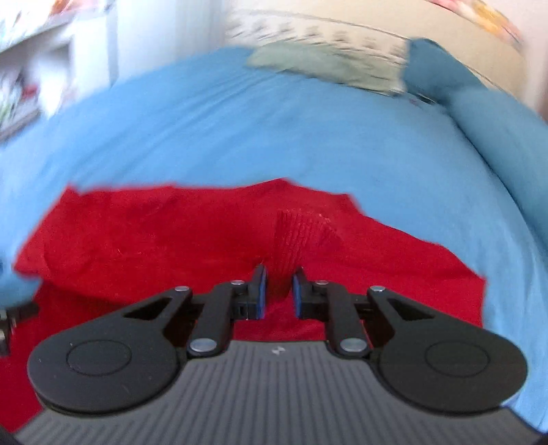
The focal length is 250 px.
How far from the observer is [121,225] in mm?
255

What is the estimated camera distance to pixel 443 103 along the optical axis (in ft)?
3.37

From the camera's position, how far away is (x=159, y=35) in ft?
3.23

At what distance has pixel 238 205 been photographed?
30.4 centimetres

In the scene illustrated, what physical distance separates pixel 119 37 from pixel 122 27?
0.05 metres

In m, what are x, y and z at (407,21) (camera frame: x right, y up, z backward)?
(0.743, 1.120, -1.007)

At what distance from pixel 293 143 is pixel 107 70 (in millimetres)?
912

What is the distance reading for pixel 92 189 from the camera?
296 mm

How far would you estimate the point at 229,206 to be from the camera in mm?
301

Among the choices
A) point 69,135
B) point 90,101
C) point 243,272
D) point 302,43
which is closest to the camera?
point 243,272

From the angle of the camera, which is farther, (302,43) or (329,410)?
(302,43)

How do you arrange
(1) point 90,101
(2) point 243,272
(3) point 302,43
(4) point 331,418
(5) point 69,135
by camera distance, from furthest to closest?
(3) point 302,43, (1) point 90,101, (5) point 69,135, (2) point 243,272, (4) point 331,418

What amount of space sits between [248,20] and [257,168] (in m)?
1.44

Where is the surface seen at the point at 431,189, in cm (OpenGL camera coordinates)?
(27.4, 4.7, -40.1)

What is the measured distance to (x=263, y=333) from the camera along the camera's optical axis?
0.571ft

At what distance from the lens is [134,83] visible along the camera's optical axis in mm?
663

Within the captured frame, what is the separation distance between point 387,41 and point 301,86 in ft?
2.70

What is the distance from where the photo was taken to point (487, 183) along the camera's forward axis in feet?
1.49

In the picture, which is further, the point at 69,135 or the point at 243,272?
the point at 69,135

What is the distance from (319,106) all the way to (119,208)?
568 millimetres

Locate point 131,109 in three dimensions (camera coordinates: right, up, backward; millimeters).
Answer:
(-360, 259, -513)

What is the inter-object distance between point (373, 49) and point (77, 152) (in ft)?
4.82

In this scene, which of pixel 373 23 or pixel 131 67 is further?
pixel 373 23
